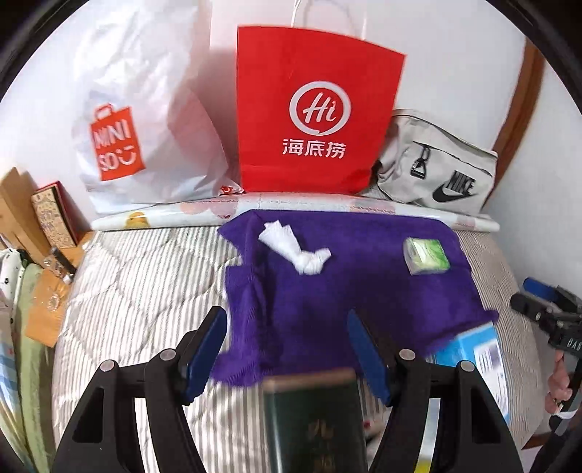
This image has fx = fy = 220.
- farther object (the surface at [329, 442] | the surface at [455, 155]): the surface at [455, 155]
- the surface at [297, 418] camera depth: 135 mm
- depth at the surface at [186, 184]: 285 mm
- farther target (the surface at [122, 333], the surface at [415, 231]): the surface at [415, 231]
